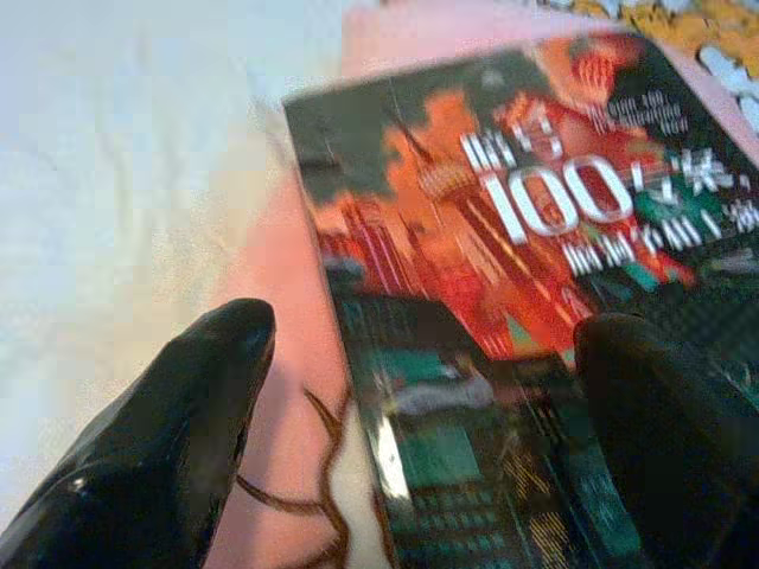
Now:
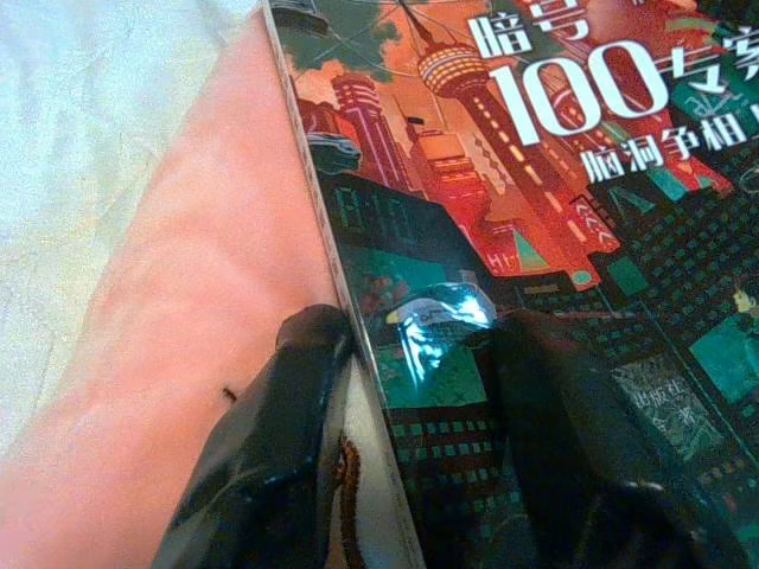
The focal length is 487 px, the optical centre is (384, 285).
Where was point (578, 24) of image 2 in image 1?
[553, 145]
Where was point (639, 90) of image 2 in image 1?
[609, 199]
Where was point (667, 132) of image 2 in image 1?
[635, 234]
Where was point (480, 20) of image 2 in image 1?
[471, 139]
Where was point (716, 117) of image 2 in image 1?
[675, 223]
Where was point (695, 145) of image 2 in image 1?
[660, 245]
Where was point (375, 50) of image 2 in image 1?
[380, 168]
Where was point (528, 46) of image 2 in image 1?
[513, 162]
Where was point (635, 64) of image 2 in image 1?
[603, 178]
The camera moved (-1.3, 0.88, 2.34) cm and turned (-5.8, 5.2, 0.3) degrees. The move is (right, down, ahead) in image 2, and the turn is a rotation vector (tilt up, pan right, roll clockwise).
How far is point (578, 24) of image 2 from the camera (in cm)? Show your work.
In image 1: (553, 145)
Lens distortion: small
Without the rotation = (553, 145) rotated by (5.8, -5.2, -0.3) degrees = (509, 94)
Shift in y = 94 − 24 = 70 px
Pixels from centre = 94 − 285 = -191 px
Depth = (focal length × move down − pixels from centre × move ahead) ÷ shift = (487 × 0.88 − (-191) × 2.34) ÷ 70 = (428.56 − (-446.94)) ÷ 70 = 875.5 ÷ 70 = 12.5 cm
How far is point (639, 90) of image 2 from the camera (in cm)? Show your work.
In image 1: (609, 199)
Lens distortion: small
Without the rotation = (609, 199) rotated by (5.8, -5.2, -0.3) degrees = (561, 150)
Shift in x = 561 − 639 = -78 px
Pixels from centre = 561 − 384 = 177 px
Depth = (focal length × move right − pixels from centre × move ahead) ÷ shift = (487 × (-1.3) − 177 × 2.34) ÷ (-78) = (-633.1 − 414.18) ÷ (-78) = -1047.28 ÷ (-78) = 13.4 cm
